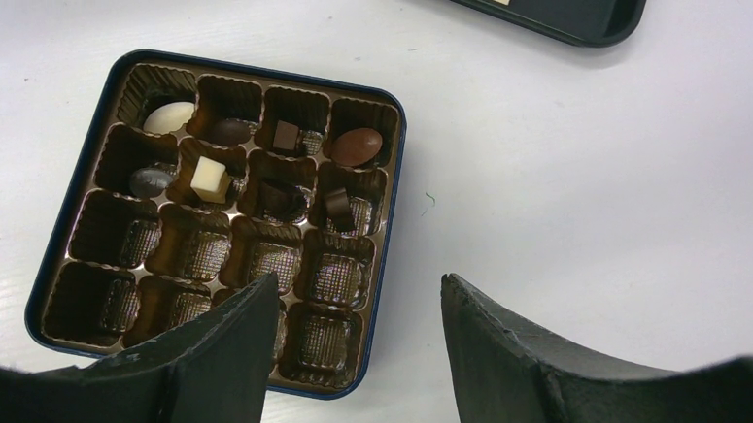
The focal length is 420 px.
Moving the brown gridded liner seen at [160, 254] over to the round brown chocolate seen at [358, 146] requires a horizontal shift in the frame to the right.
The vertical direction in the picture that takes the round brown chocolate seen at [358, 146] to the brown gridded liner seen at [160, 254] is down.
